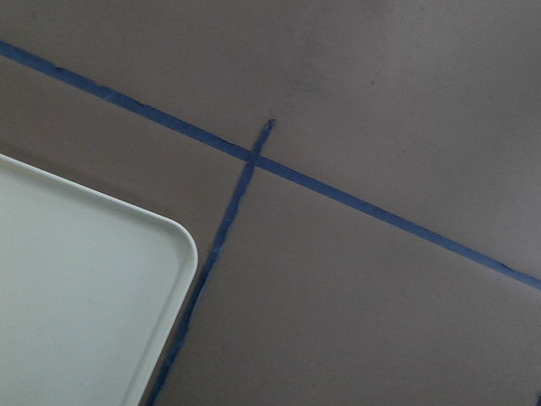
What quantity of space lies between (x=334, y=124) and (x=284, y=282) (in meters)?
0.149

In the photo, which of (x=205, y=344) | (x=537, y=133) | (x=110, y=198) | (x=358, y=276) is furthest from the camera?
(x=537, y=133)

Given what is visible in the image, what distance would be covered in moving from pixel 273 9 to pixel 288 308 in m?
0.260

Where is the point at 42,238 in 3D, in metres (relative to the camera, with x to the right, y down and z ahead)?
(-0.168, 0.026, 0.303)

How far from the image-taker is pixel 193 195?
33.5 centimetres

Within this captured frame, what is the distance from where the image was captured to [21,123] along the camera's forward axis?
30.0cm

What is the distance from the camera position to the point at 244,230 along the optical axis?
0.347m

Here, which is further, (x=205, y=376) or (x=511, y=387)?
(x=511, y=387)

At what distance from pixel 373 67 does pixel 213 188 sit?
0.188 m

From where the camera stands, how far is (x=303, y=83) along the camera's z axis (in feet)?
1.184

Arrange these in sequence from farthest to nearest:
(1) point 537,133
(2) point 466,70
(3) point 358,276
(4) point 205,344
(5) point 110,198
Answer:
(1) point 537,133
(2) point 466,70
(3) point 358,276
(4) point 205,344
(5) point 110,198

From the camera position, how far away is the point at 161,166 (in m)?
0.328

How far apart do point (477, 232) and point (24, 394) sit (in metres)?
0.424

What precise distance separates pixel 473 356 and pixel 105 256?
14.49 inches

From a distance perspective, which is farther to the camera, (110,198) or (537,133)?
(537,133)

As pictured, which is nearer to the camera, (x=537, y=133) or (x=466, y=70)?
(x=466, y=70)

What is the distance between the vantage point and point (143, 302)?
322 mm

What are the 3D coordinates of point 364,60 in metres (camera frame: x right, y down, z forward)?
(0.087, -0.132, 0.377)

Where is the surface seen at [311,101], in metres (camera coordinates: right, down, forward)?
(0.037, -0.091, 0.363)

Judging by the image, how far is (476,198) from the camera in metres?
0.414

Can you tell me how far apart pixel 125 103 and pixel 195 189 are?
0.086 metres

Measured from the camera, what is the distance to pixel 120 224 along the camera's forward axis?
317 millimetres

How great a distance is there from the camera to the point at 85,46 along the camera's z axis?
31.2cm
